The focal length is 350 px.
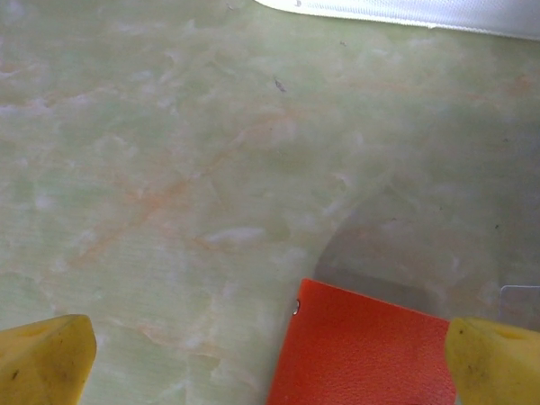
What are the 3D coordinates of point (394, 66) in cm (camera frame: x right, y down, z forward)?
(7.1, -7.8, 20.1)

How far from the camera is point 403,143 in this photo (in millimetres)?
191

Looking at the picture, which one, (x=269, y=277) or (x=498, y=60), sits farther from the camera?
(x=498, y=60)

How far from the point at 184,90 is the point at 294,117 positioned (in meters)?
0.07

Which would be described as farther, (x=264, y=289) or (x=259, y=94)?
(x=259, y=94)

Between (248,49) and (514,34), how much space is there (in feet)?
0.48

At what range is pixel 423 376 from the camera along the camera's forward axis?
0.15 meters

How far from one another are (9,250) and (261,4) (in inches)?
7.95

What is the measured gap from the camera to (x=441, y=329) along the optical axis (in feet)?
0.50

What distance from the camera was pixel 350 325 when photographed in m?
0.16

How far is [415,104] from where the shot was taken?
196mm

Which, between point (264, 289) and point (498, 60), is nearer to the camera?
point (264, 289)

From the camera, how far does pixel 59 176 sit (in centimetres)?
19.5

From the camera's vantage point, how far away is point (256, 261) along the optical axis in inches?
7.12

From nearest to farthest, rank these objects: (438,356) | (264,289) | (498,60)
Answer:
(438,356) → (264,289) → (498,60)

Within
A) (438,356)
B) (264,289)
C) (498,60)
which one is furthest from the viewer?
(498,60)

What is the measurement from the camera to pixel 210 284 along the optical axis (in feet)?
0.59

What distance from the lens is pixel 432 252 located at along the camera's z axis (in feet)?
0.58

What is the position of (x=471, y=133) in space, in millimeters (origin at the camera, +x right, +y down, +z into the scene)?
(108, -37, 191)

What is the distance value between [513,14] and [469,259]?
0.420ft

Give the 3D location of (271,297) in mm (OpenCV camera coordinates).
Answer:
(1, 47, 177)

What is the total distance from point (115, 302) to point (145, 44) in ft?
0.49

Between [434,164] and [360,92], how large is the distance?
0.06 m
